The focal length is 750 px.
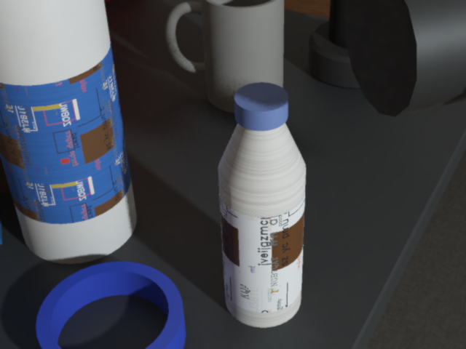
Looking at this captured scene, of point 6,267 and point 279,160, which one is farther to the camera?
point 6,267

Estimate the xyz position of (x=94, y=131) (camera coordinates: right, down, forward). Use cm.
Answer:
(-9.1, -2.9, 49.5)

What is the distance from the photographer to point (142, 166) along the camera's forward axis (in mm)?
642

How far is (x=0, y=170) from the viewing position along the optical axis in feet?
1.985

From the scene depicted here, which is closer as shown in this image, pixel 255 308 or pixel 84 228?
pixel 255 308

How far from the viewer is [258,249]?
1.498 ft

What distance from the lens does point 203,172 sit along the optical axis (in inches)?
24.95

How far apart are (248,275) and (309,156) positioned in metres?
0.198

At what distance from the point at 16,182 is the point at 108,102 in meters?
0.088

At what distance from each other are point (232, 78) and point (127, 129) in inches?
4.22

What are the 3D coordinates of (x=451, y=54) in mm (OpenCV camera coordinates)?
(91, -50, 313)

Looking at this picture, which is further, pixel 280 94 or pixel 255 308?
pixel 255 308

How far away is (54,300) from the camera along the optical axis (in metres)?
0.495

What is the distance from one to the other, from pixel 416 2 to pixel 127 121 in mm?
427

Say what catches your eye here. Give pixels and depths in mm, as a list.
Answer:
- bottle (262, 209): 436 mm

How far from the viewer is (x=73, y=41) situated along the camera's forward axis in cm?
45.1

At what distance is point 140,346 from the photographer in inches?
19.43

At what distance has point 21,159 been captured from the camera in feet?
1.634
